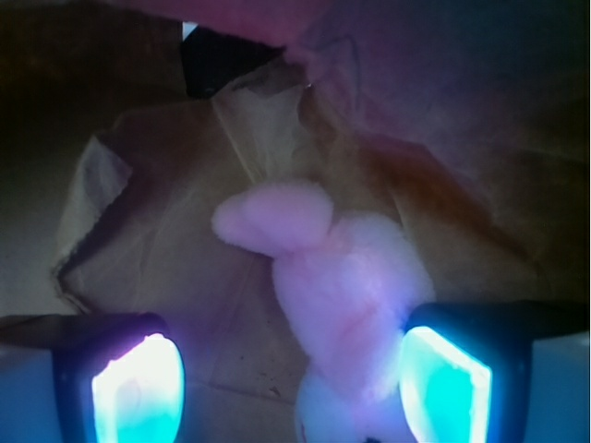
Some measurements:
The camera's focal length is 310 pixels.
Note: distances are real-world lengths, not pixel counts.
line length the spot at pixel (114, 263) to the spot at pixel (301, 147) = 6 centimetres
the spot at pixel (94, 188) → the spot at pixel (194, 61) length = 5 centimetres
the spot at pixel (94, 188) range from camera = 6 centimetres
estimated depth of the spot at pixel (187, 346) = 8 centimetres
